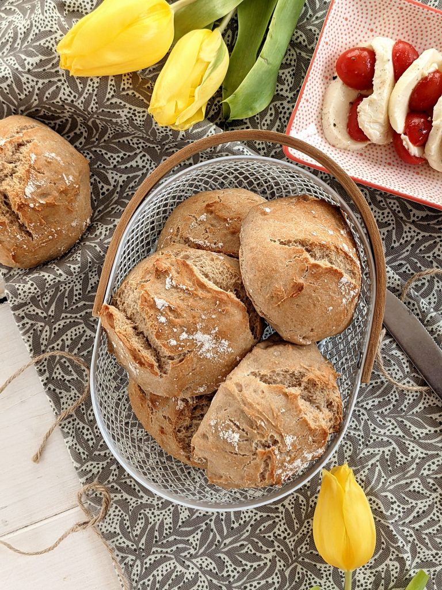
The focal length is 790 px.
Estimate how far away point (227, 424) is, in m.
0.44
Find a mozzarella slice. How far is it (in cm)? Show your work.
Position in the image: (380, 95)
Edge pixels: (374, 142), (385, 37)
Apparent span = sqrt((385 - 374)^2 + (142 - 37)^2) = 106 px
Physical span: about 6.8 cm
Distance = focal length * physical span / apparent span = 790 * 6.8 / 106 = 50.7 cm
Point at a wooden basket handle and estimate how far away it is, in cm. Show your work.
Position in the image: (288, 143)
Edge pixels: (141, 183), (382, 247)
Apparent span = sqrt((382 - 141)^2 + (247 - 183)^2) = 249 px
Physical span: about 15.0 cm
Distance = focal length * physical span / apparent span = 790 * 15.0 / 249 = 47.6 cm
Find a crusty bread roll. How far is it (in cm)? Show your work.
Position in the image: (181, 321)
Edge pixels: (126, 369), (238, 271)
Apparent span = sqrt((238 - 126)^2 + (369 - 271)^2) = 149 px
Physical span: about 8.5 cm
Distance = focal length * physical span / apparent span = 790 * 8.5 / 149 = 45.1 cm
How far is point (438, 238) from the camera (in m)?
0.55
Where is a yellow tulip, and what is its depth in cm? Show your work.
Position in the image: (343, 521)
Edge pixels: (338, 466), (349, 570)
Apparent span = sqrt((349 - 338)^2 + (570 - 466)^2) = 105 px
Physical span: about 6.6 cm
Distance = focal length * physical span / apparent span = 790 * 6.6 / 105 = 49.7 cm
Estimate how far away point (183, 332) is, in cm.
44.3
